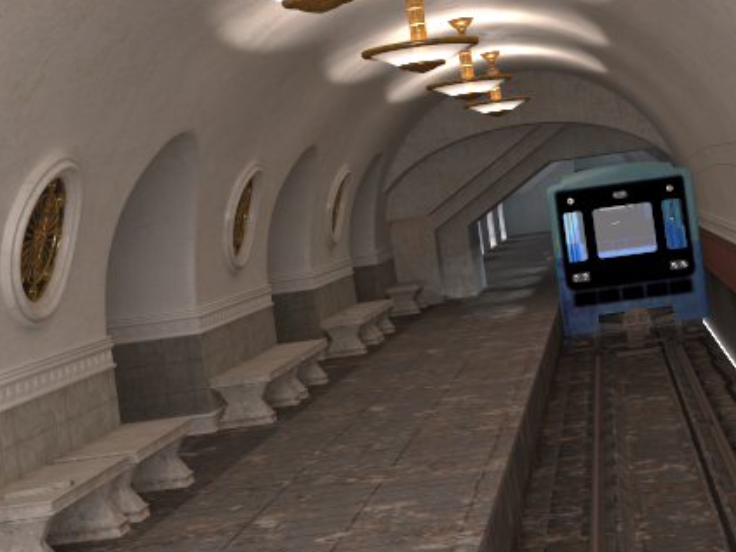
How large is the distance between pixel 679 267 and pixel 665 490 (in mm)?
7831

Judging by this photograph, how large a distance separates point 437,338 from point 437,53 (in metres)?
9.63

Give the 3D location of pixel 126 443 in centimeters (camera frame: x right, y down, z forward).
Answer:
(-175, 121, 1161)

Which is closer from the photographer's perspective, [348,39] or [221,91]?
[221,91]

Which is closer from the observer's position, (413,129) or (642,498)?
(642,498)

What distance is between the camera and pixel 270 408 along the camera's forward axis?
15.6 metres

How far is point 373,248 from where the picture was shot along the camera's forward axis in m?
27.2

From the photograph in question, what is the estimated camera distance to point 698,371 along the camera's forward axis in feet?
71.3

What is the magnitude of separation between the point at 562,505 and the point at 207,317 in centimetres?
404

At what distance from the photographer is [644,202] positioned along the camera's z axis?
22.4 m

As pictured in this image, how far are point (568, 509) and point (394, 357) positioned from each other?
20.4 feet

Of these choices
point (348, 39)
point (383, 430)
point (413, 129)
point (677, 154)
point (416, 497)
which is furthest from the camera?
point (413, 129)

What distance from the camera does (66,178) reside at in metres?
11.1

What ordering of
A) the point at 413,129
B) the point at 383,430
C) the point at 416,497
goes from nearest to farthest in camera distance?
1. the point at 416,497
2. the point at 383,430
3. the point at 413,129

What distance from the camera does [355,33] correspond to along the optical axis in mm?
16207

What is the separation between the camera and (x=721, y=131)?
50.4ft

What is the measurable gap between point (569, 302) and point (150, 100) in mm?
11547

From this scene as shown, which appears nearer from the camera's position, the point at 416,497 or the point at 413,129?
the point at 416,497

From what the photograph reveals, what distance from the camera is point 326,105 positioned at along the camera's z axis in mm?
18801

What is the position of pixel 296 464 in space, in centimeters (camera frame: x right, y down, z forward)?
(-56, 151, 1270)

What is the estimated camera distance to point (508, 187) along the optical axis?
29809 mm

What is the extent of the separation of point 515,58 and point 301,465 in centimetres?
1281

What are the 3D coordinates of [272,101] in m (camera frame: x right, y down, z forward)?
(-0.98, -1.81, 16.12)
